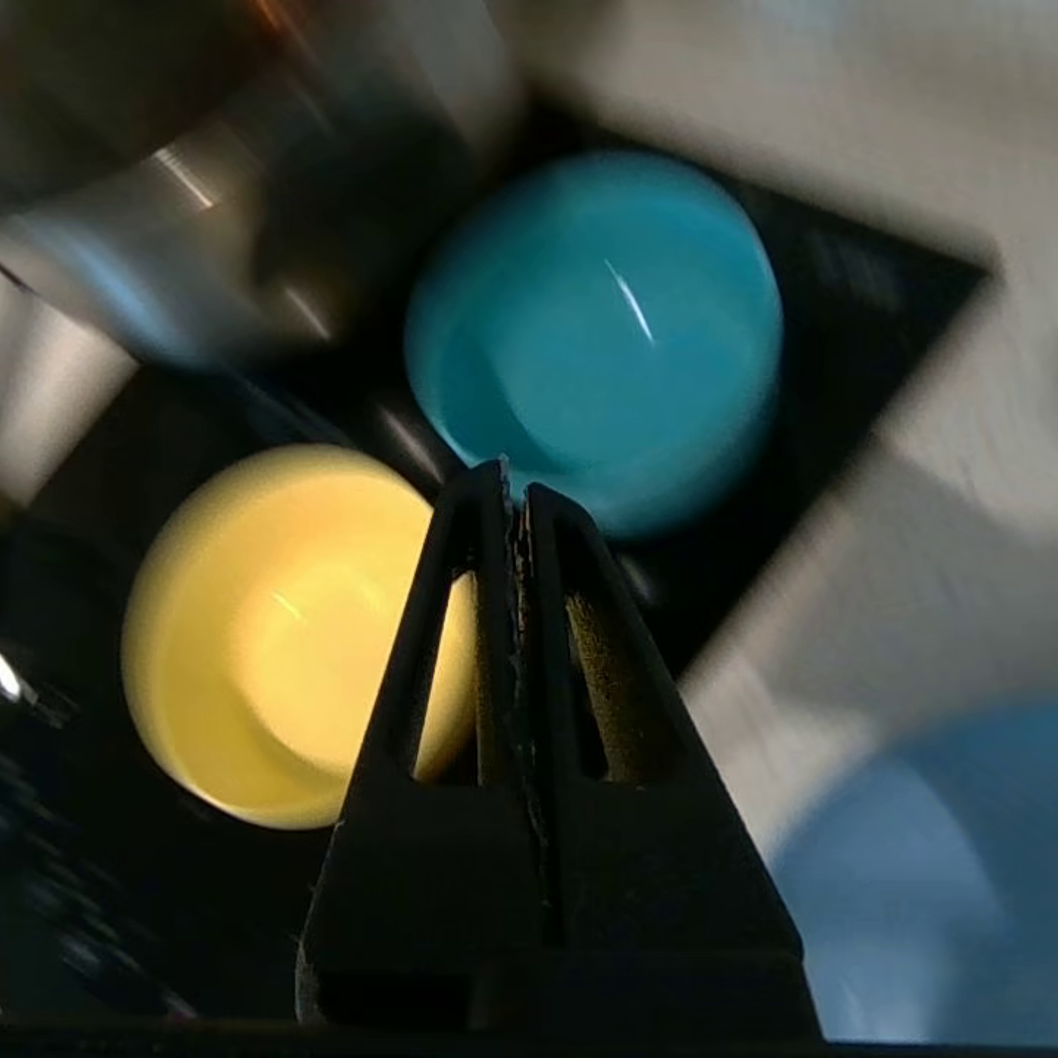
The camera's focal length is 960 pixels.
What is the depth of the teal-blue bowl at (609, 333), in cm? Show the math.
Real size ≈ 12.6 cm
Opposite edges: (458, 234), (763, 435)
Apparent size = √((763 − 458)² + (435 − 234)²) = 365 px
Depth = focal length × real size / apparent size = 960 × 12.6 / 365 = 33.1 cm
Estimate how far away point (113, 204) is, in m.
0.300
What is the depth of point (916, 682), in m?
0.260
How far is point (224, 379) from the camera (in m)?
0.411
